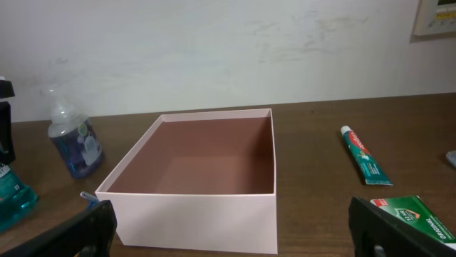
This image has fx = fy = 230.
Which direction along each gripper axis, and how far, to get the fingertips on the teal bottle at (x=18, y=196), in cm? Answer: 32cm to the left; 17cm down; 20cm forward
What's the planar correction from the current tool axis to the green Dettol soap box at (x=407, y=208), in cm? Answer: 20cm to the right; 11cm down
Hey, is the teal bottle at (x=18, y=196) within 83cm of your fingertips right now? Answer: yep
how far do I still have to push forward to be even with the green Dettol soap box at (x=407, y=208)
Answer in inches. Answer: about 5in
